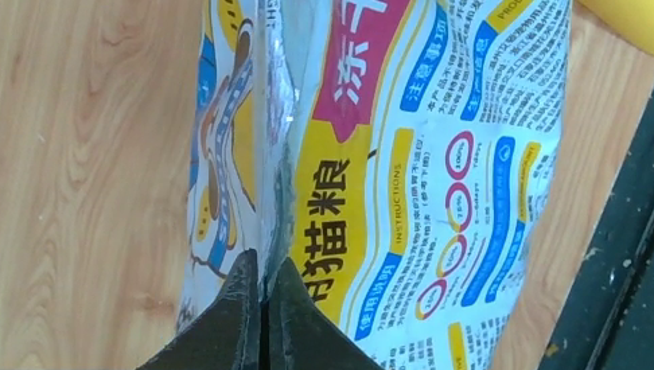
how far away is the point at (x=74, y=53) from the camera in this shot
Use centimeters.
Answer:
Looks like 42.8 cm.
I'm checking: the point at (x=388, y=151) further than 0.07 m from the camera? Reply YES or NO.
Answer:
YES
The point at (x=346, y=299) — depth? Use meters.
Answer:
Depth: 0.171 m.
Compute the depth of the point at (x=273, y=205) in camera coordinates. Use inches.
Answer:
The depth is 4.7 in.
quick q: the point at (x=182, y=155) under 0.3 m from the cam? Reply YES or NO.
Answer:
NO
